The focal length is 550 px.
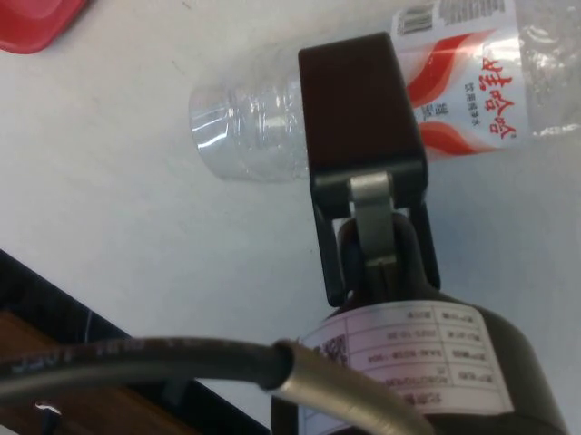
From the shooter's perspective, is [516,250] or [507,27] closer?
[507,27]

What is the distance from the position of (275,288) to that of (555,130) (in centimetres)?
26.2

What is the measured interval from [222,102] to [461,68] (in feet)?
0.356

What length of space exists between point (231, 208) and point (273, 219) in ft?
0.103

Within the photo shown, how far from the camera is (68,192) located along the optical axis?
0.418 metres

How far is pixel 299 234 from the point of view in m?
0.392

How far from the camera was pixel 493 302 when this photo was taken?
39.3cm

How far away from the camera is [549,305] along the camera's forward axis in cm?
38.2

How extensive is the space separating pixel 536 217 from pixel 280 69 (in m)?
0.183

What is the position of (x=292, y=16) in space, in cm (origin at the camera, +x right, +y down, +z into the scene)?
(0.0, -10.6, 27.8)

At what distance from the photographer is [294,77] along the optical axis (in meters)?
0.247

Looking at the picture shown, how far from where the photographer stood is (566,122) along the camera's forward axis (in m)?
0.226

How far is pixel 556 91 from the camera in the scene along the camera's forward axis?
21.4 cm

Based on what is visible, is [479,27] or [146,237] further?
[146,237]

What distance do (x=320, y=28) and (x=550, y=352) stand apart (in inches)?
11.79

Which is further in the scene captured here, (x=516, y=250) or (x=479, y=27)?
(x=516, y=250)

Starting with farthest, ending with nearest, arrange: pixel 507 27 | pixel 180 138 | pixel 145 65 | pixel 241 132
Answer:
pixel 180 138 → pixel 145 65 → pixel 241 132 → pixel 507 27

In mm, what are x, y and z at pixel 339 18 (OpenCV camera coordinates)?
(23, -103, 273)

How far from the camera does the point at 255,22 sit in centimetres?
28.5

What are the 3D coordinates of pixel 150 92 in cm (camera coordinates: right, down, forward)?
(-8.5, -8.1, 33.3)

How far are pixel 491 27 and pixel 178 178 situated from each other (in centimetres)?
23.2

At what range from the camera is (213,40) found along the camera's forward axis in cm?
29.8

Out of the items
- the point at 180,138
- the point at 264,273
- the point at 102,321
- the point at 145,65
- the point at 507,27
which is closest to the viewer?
the point at 507,27
